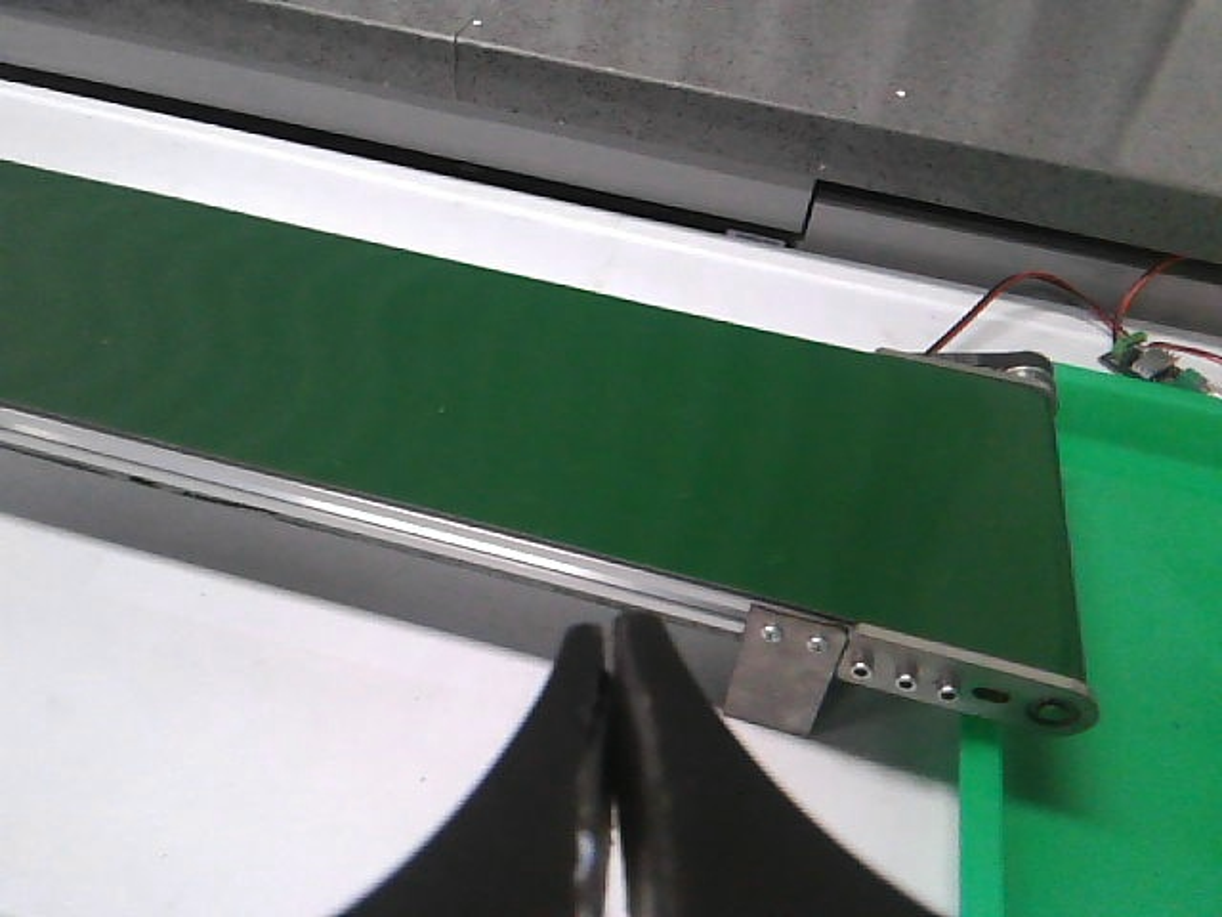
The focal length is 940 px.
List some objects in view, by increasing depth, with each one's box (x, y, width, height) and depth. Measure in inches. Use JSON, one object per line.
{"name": "green mat", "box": [960, 367, 262, 550], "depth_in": 13.4}
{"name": "green conveyor belt", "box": [0, 164, 1083, 512], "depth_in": 13.9}
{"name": "small green circuit board", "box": [1100, 332, 116, 63], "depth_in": 20.5}

